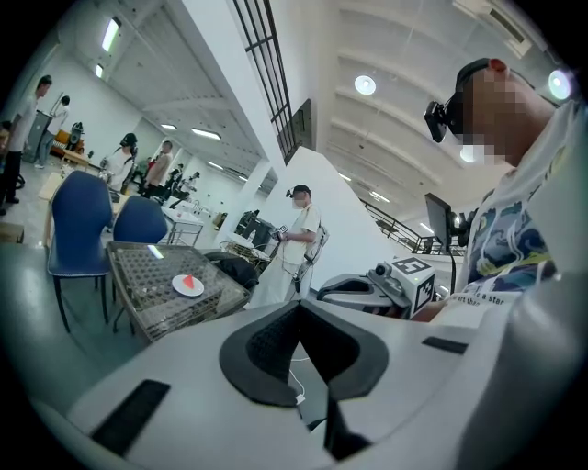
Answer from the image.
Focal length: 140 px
**How far away does the spot at (265, 127) sit from the point where this was shot (m)? Round it. Number only.**
2.2

**Say how far the spot at (408, 139) is from the watermelon slice located at (188, 281). (in m) Round it. Number only.**
6.6

**Determine the distance from the spot at (313, 119) to the spot at (265, 127). (in m) Round it. Number only.**
2.8

**What is the Euclidean distance between the spot at (249, 193) and the spot at (366, 231) (m)? Round it. Number only.**
3.1

**So which is further, the spot at (366, 231) or the watermelon slice located at (188, 281)?**
spot at (366, 231)

**The spot at (336, 133) is how far from the camera (m)? Round it. Number only.**
5.2

**the spot at (413, 182) further than 10 metres from cam**
no

